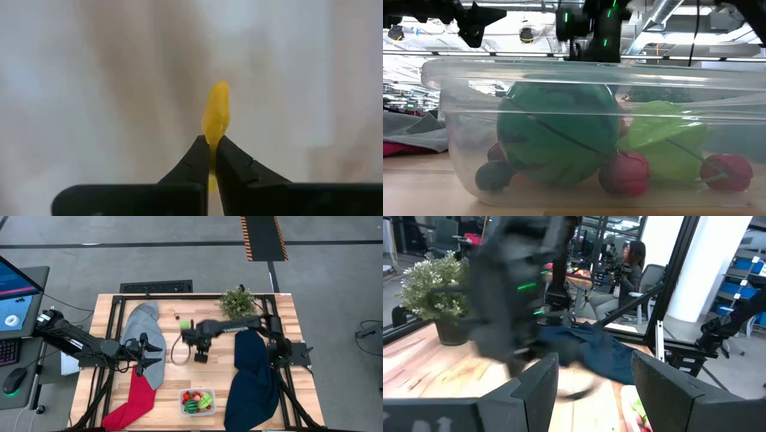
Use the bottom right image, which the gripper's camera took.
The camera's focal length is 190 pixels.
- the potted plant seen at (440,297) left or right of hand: left
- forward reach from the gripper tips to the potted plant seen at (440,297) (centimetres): 27.7
